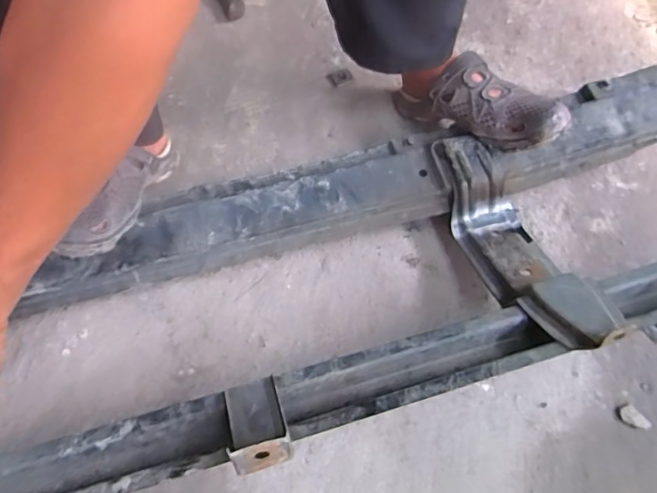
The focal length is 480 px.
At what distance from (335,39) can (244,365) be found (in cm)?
57.6

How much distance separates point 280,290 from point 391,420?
0.212 meters

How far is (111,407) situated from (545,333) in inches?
19.10

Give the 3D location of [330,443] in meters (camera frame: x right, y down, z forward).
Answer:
(0.002, 0.226, 0.555)

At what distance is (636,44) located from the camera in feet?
2.829

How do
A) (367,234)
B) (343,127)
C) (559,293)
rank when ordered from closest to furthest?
(559,293), (367,234), (343,127)

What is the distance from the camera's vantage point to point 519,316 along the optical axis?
0.522m

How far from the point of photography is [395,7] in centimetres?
55.4

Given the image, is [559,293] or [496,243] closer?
[559,293]

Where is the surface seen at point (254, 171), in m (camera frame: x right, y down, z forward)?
(-0.110, -0.112, 0.715)

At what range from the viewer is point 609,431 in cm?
58.2

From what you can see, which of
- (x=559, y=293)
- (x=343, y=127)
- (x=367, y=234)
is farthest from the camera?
(x=343, y=127)

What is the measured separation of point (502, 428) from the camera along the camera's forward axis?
22.74 inches

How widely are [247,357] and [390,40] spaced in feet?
1.407

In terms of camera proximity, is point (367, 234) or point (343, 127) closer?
point (367, 234)

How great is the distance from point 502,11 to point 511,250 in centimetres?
51.7

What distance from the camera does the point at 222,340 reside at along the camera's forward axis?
0.602 metres

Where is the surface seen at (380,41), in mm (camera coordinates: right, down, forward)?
(64, -254, 600)

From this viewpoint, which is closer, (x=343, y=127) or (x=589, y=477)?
(x=589, y=477)

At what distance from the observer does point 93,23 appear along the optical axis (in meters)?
0.211

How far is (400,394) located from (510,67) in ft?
2.054

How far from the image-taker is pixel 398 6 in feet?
1.814

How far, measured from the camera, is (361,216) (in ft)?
2.091
